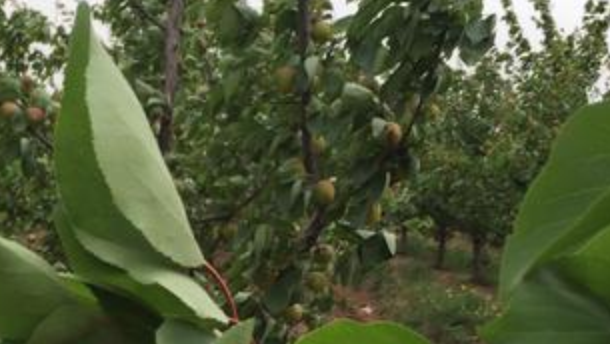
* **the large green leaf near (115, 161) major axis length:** 87 mm
